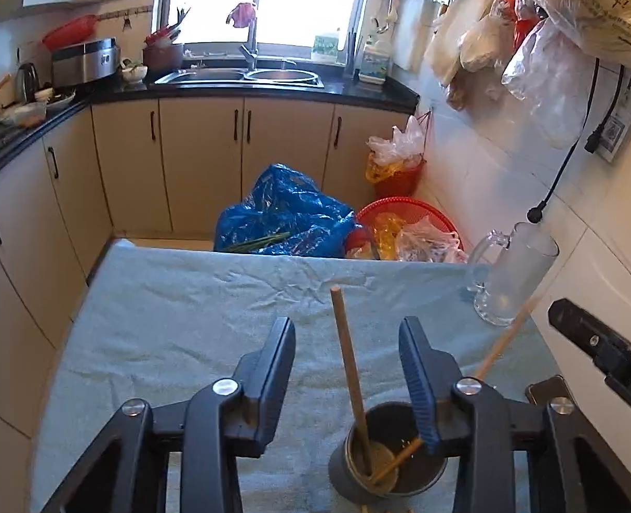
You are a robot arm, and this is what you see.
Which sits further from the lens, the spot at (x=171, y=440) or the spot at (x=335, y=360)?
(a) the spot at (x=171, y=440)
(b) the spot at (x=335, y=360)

(b) the spot at (x=335, y=360)

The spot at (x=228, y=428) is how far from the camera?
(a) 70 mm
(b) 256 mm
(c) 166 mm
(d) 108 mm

(a) 70 mm

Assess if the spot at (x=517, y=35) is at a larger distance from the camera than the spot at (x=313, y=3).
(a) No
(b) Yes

(a) No

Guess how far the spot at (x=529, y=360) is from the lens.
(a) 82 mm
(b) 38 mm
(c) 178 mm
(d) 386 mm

(d) 386 mm

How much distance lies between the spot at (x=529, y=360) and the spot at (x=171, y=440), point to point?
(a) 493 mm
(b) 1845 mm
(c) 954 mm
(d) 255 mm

(a) 493 mm

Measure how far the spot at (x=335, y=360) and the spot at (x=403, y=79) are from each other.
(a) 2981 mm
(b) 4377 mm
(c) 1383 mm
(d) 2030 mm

(c) 1383 mm

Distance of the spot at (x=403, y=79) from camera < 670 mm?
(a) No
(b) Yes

(a) No

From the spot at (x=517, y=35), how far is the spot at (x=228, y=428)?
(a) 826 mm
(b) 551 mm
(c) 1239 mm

(a) 826 mm

